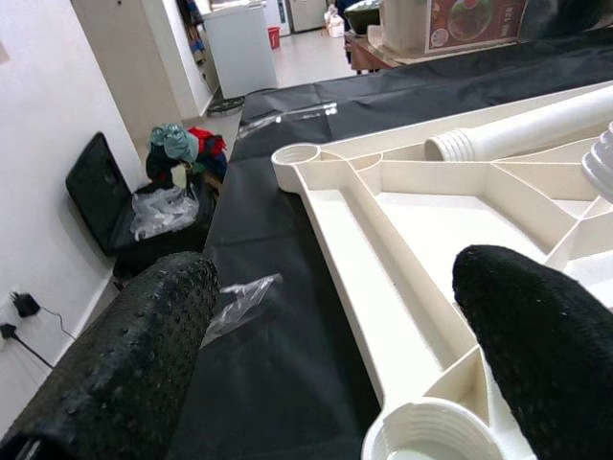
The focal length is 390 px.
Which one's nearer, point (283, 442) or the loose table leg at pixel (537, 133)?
point (283, 442)
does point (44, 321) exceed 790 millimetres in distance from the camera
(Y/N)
Y
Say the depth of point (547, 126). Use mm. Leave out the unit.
362
